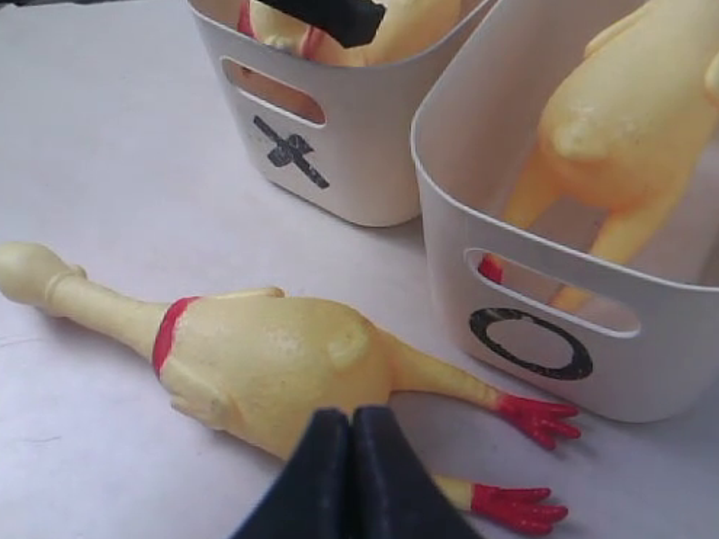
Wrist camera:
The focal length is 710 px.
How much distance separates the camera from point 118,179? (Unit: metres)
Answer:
0.545 metres
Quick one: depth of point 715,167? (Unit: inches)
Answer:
19.1 inches
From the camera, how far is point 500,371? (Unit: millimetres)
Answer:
414 millimetres
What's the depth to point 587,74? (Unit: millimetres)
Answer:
368 millimetres
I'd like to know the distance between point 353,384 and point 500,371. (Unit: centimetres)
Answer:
10.7 centimetres
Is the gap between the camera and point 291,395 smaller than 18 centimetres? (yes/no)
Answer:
no
